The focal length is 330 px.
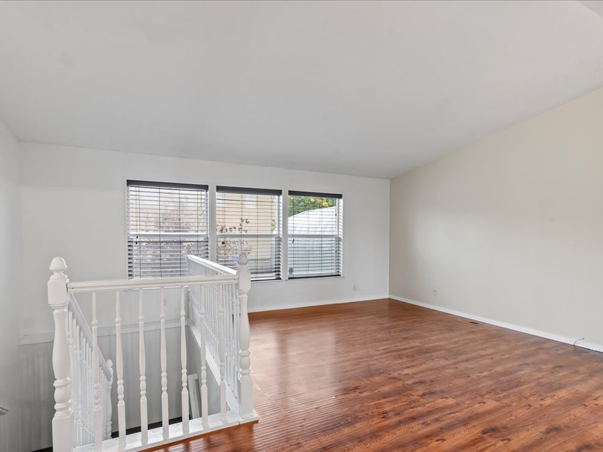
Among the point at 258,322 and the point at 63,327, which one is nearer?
the point at 63,327

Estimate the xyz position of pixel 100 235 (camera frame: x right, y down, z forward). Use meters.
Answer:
(-2.51, 0.12, 4.10)

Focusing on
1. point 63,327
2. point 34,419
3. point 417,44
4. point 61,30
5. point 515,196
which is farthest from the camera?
point 515,196

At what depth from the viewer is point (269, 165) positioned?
507 cm

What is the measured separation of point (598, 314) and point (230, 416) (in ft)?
12.9

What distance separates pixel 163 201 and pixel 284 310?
2451 millimetres

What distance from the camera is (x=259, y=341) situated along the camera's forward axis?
3.80 meters

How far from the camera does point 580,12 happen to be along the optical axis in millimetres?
2445

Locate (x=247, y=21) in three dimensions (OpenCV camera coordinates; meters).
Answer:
(-0.38, -1.43, 2.28)

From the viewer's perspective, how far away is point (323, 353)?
3394 millimetres

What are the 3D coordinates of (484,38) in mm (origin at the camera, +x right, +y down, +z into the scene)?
(1501, -1537, 2637)

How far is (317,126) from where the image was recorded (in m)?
3.94

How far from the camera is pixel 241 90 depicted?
3.10 m

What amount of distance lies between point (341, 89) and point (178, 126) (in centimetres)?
184

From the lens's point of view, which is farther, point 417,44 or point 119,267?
point 119,267

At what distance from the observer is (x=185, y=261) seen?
462 centimetres

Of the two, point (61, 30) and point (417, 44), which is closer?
point (61, 30)

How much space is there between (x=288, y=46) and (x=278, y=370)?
2.79 m

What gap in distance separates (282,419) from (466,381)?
1.63 m

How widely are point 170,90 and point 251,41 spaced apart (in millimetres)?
987

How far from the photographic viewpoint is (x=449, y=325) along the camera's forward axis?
4382 mm

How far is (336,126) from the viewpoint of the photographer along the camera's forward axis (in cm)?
399

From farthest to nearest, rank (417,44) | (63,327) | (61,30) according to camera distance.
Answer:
1. (417,44)
2. (61,30)
3. (63,327)
